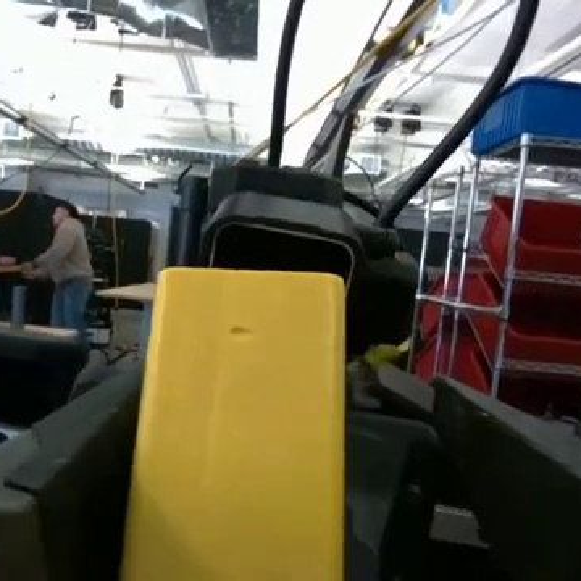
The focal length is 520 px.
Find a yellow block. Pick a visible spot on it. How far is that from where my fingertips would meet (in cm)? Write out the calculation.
Where the fingertips would meet: pixel (293, 386), depth ≈ 11.0 cm
Yellow block: pixel (238, 460), depth ≈ 8.1 cm
Forward = object depth - fingertip depth = 8.1 - 11.0 = -2.9 cm
Right of the fingertips ≈ -1.1 cm
Down from the fingertips ≈ 0.7 cm
Total distance = sqrt(forward^2 + right^2 + down^2) = sqrt((-2.9)^2 + (-1.1)^2 + 0.7^2) = 3.2 cm
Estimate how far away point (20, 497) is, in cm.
5.9
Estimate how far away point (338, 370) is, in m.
0.085
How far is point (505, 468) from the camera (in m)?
0.082
